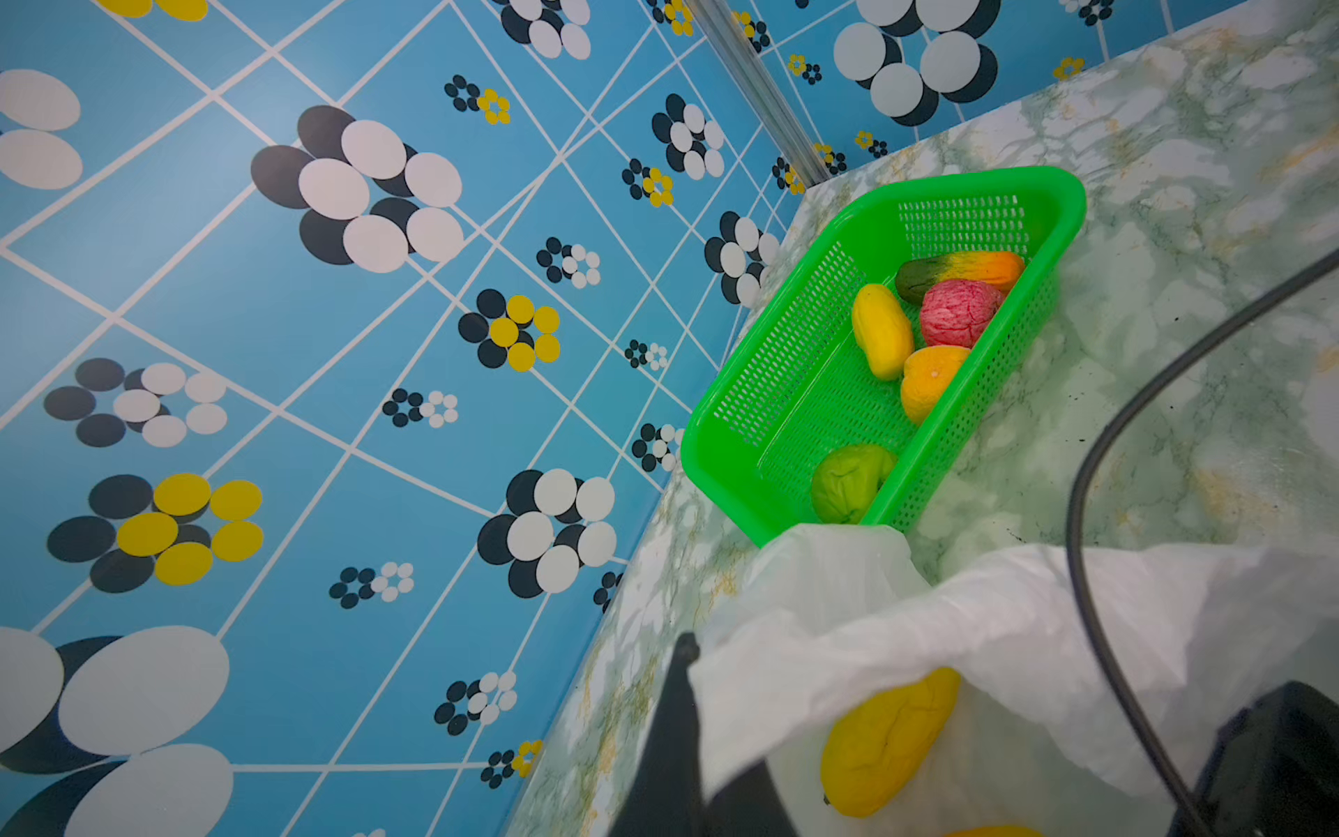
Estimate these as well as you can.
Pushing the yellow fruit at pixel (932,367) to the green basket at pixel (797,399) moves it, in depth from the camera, farther
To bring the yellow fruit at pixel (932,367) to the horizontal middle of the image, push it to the left.
